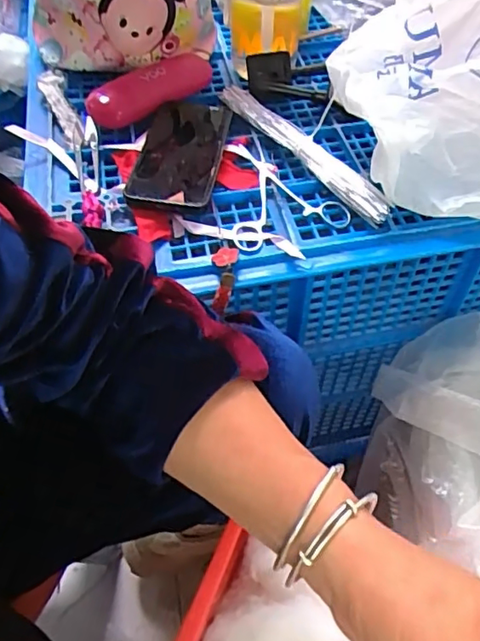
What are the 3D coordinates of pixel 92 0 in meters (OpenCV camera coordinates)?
(-0.150, -0.325, 0.541)

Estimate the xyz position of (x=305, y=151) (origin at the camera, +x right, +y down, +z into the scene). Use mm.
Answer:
(66, -169, 538)

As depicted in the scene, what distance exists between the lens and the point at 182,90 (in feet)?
1.958

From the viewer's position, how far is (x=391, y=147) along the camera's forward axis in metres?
0.456

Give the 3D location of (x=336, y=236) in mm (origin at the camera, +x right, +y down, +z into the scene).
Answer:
(88, -77, 495)

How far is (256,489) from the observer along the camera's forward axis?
305 millimetres

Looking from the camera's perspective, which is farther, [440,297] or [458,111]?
[440,297]

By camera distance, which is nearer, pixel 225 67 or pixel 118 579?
pixel 225 67

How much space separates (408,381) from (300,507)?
0.961ft

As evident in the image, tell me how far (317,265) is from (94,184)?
9.15 inches

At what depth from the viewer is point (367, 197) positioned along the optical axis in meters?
0.488

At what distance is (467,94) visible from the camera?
0.457 metres

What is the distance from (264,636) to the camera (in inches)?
16.30

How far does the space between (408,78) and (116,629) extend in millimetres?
767

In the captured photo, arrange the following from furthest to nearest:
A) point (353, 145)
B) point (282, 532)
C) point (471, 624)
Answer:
1. point (353, 145)
2. point (282, 532)
3. point (471, 624)

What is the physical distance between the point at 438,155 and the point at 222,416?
0.325 m

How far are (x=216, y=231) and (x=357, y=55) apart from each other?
222 mm

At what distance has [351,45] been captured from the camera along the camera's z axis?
20.57 inches

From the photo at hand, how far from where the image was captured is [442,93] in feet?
1.540

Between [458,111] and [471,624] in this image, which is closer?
[471,624]

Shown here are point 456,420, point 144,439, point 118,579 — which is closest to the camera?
point 144,439

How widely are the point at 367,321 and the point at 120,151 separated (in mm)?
310

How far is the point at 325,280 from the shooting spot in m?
0.511
